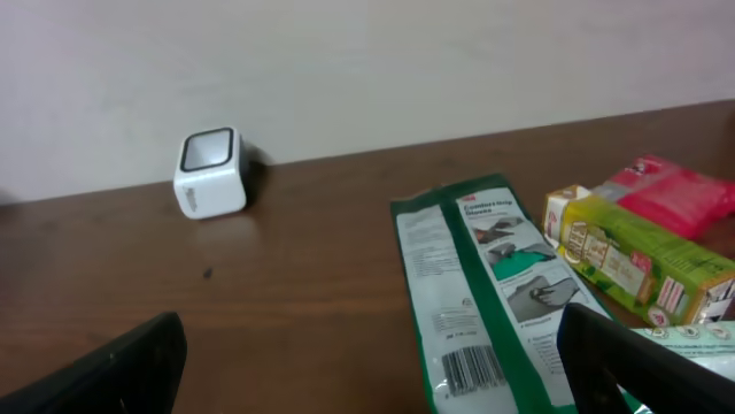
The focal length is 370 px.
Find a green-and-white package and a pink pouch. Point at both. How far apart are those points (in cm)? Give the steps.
Green-and-white package: pixel (494, 285), depth: about 30.7 cm
Pink pouch: pixel (670, 194), depth: about 33.7 cm
Difference in the image plane: about 18.8 cm
Depth difference = 33.7 - 30.7 = 3.0 cm
Straight-line distance = sqrt(difference in the image plane^2 + depth difference^2) = sqrt(18.8^2 + 3.0^2) = 19.0 cm
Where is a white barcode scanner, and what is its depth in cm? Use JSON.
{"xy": [210, 174], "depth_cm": 47.7}
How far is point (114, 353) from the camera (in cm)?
7.2
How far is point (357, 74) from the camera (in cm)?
55.7
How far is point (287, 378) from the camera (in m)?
0.280
